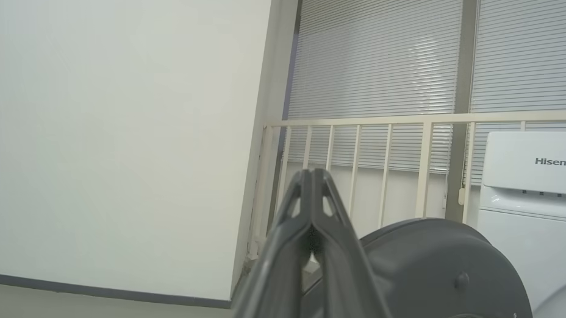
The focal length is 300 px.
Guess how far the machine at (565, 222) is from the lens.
377 millimetres
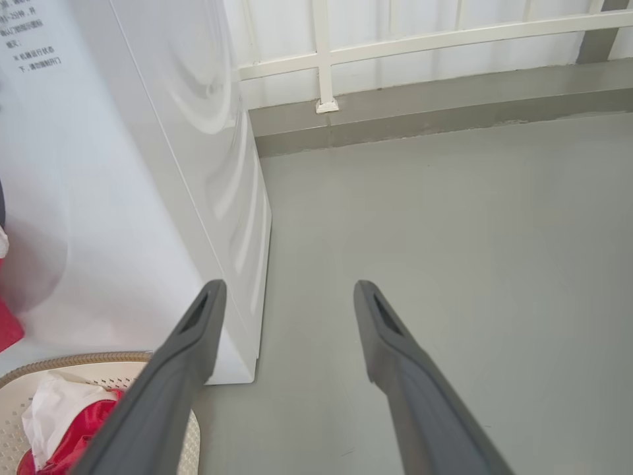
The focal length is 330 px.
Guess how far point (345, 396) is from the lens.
462 millimetres
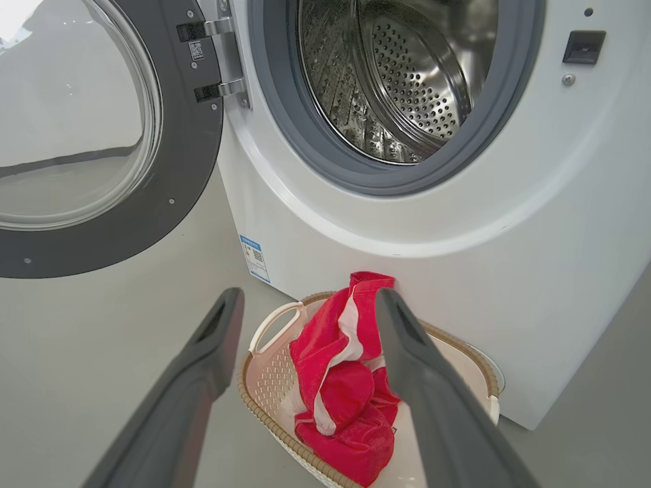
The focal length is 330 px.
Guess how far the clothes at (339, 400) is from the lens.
403 millimetres
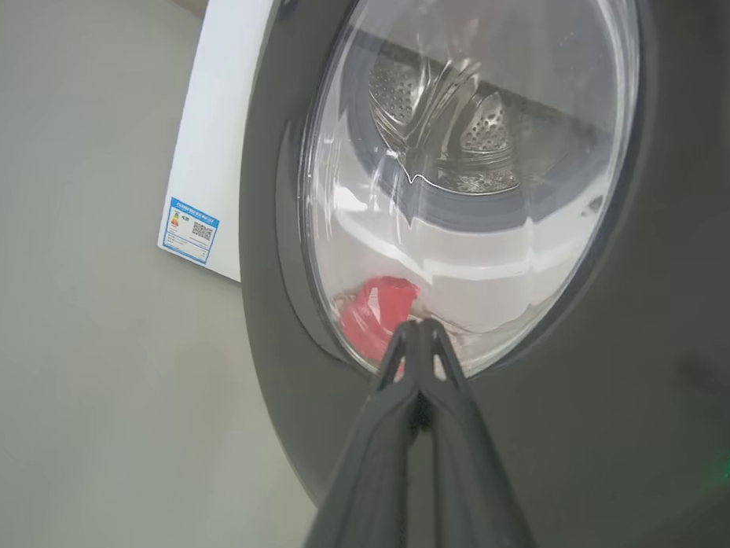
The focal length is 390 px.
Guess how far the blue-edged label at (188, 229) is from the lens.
617 millimetres
